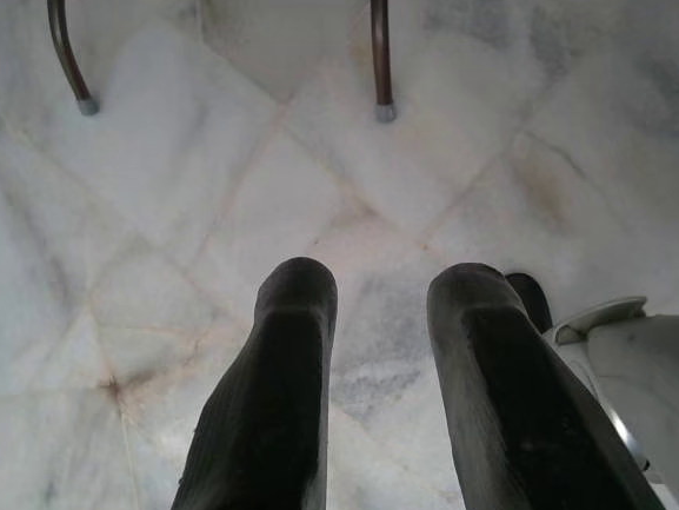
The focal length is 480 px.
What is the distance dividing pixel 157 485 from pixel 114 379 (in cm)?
16.3

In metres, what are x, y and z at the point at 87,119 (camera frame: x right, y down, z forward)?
(-0.366, -0.197, 0.702)

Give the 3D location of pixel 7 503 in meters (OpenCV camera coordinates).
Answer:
(-0.507, 0.380, 0.733)

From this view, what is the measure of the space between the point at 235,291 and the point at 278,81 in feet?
0.942

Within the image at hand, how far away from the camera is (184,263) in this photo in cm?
67.0

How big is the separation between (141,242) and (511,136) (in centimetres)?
51.8

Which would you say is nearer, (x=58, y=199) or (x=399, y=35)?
(x=399, y=35)

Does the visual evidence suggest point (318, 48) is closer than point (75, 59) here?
Yes

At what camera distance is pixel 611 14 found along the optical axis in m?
0.568

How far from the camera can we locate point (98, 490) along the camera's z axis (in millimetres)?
700

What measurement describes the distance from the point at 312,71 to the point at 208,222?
24.5cm

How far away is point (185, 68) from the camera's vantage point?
0.670 m

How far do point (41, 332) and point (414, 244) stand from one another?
0.568 meters

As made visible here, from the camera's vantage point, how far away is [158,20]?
0.681 metres

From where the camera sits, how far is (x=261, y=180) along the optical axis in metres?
0.646

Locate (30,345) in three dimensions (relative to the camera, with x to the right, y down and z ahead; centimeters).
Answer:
(-46.7, 13.7, 72.5)

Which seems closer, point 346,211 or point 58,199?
point 346,211

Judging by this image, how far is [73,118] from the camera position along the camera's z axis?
70.7 centimetres

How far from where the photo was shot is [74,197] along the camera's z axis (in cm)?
70.6

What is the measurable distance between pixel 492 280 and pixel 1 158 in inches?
33.71

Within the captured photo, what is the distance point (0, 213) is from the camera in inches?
28.95
